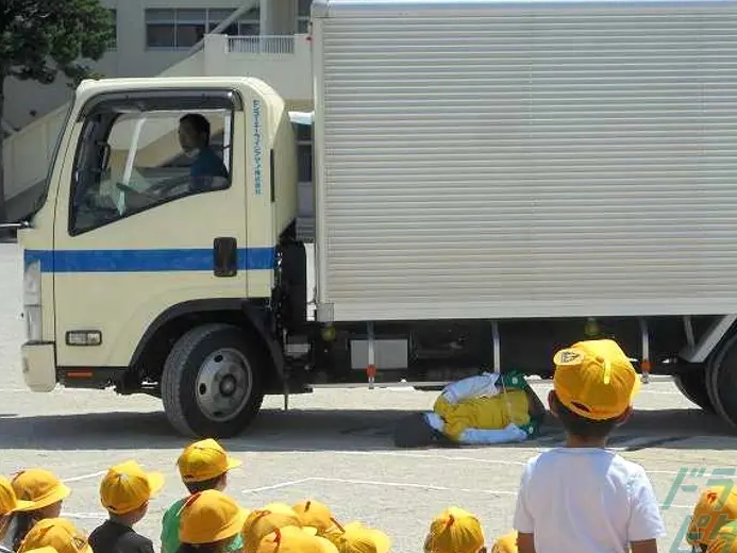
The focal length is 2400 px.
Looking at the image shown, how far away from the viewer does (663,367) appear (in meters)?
20.2

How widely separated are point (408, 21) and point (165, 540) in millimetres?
10162

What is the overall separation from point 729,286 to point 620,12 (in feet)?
7.75

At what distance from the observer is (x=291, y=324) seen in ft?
64.7

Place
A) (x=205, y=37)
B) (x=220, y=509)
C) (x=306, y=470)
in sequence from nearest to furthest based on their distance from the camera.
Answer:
1. (x=220, y=509)
2. (x=306, y=470)
3. (x=205, y=37)

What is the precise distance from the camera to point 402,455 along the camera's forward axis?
59.1 ft

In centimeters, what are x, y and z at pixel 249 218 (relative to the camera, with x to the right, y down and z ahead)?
(-93, -45, 1884)

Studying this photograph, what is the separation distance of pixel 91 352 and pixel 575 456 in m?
12.3

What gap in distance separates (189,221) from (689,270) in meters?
4.00

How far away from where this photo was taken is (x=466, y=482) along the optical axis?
53.0 feet

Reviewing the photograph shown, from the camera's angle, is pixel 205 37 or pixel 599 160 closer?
pixel 599 160

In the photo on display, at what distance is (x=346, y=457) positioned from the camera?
1793 centimetres

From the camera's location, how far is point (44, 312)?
18.9 metres

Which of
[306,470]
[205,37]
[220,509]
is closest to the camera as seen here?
[220,509]

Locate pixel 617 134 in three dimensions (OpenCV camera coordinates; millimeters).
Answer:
(1976, -1128, 19095)

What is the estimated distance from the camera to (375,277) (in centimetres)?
1904

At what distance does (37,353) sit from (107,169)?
5.20 feet

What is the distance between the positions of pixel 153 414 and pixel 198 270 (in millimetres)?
3461

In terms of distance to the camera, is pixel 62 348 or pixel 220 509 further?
pixel 62 348

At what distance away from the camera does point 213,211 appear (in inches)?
743

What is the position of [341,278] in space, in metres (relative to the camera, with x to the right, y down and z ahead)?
(-0.21, 0.01, 19.09)

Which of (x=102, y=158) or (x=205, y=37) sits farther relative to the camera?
(x=205, y=37)

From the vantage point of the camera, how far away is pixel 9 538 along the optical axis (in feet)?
30.3
